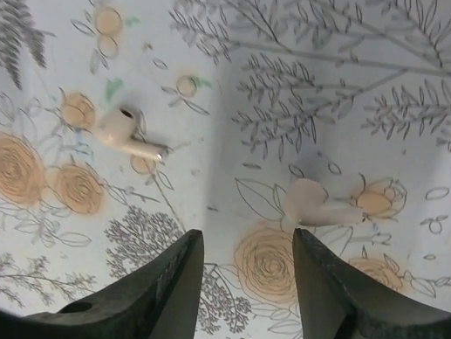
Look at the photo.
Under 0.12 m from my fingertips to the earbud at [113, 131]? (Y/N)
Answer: Y
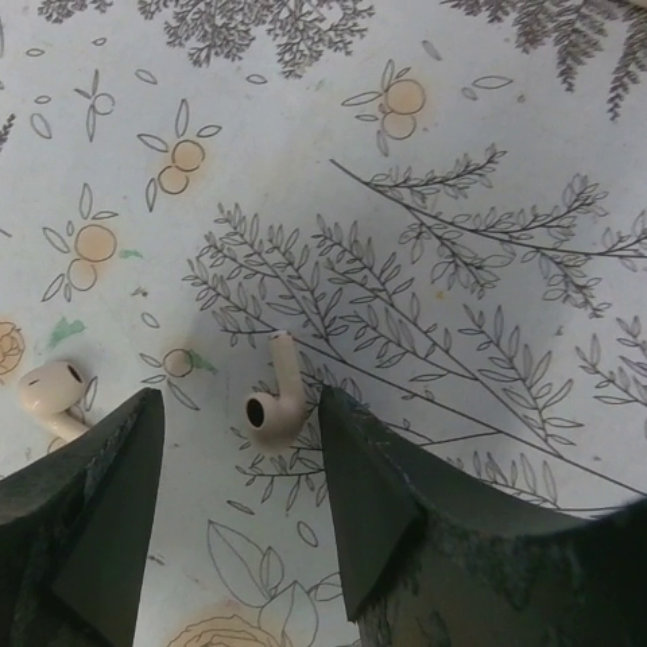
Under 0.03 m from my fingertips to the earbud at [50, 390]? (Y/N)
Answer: N
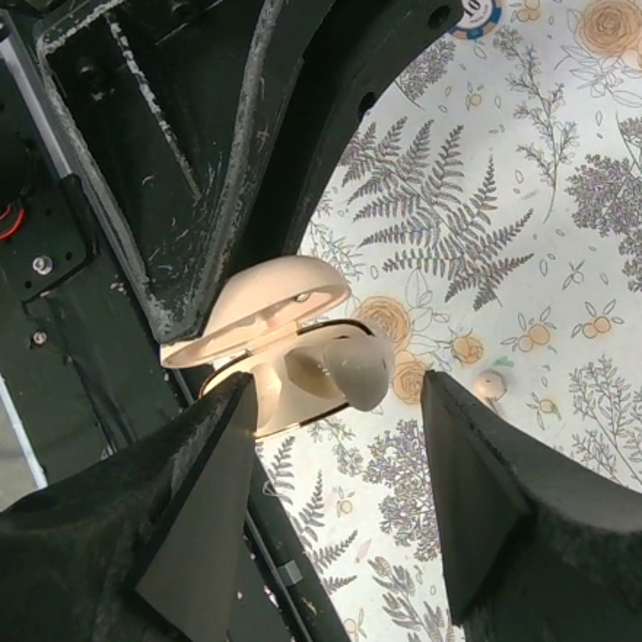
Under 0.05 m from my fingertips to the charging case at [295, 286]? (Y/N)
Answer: Y
